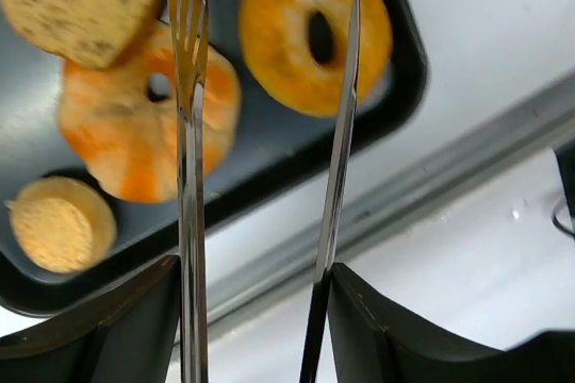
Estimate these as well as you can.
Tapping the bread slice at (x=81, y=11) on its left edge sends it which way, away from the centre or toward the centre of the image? toward the centre
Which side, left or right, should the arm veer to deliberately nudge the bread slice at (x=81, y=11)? left
